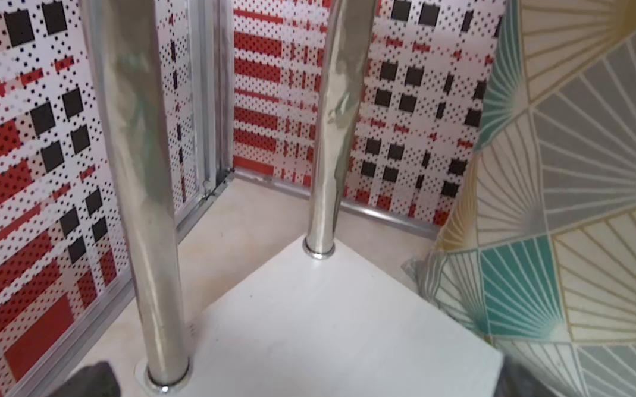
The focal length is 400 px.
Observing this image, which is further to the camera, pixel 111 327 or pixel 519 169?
pixel 111 327

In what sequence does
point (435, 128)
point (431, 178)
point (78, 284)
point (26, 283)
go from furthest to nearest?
point (431, 178), point (435, 128), point (78, 284), point (26, 283)

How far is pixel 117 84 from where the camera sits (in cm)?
14.9

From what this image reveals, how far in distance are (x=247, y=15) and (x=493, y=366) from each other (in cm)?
42.3

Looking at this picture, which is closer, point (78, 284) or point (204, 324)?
point (204, 324)

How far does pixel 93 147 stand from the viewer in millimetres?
367

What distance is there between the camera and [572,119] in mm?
223

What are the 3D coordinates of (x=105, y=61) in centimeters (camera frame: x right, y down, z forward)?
(-8.0, -4.8, 14.2)

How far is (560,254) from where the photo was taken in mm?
257

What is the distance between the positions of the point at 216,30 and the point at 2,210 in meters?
0.285

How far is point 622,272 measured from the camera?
0.765ft

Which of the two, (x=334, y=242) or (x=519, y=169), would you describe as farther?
(x=334, y=242)

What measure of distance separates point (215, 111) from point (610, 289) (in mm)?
439

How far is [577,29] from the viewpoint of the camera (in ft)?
0.674

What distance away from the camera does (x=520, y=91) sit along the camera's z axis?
0.244 m

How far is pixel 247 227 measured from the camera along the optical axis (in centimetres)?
48.3

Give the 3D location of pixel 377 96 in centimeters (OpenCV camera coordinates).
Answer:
(7.3, -12.1, 49.5)

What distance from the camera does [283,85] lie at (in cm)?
51.8

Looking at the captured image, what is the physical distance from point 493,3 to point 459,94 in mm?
98

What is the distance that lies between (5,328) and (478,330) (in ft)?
1.309

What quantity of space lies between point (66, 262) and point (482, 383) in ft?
1.212

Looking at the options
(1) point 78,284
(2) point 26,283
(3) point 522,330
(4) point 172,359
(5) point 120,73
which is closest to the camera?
(5) point 120,73

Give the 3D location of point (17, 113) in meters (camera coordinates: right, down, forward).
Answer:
(-0.224, -0.060, 0.283)
